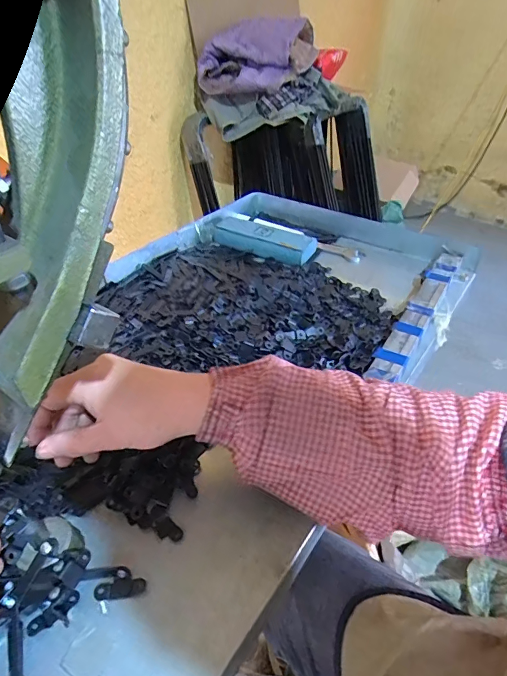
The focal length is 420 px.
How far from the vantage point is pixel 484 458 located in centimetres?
28.4

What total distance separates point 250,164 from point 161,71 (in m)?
0.460

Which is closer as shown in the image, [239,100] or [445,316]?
[445,316]

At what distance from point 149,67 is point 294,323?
1.185 metres

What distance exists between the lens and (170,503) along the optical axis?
0.346 meters

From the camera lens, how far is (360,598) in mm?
466

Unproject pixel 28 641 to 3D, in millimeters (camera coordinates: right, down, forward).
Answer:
(-145, 196, 274)

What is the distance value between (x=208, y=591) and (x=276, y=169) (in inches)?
60.87

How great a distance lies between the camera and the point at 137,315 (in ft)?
1.722

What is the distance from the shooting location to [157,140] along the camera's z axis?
1.405 metres

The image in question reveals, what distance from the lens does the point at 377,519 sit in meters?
0.300

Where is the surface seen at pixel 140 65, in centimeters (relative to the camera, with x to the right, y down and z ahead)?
(-33.7, -81.4, 126.8)

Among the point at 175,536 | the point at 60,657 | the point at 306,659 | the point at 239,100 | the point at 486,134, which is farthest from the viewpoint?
the point at 486,134

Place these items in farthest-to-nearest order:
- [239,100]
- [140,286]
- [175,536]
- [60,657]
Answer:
[239,100], [140,286], [175,536], [60,657]

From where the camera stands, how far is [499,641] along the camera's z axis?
41.2 centimetres

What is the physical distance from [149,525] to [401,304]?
1.248 feet

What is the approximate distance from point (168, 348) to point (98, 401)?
0.178 metres

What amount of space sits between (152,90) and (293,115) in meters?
0.449

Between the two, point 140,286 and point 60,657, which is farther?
point 140,286

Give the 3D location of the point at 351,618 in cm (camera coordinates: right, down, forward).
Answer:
(10.3, 29.6, 44.8)

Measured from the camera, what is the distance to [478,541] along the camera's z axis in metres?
0.294

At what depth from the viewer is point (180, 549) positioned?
320mm

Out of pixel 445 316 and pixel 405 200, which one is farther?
pixel 405 200
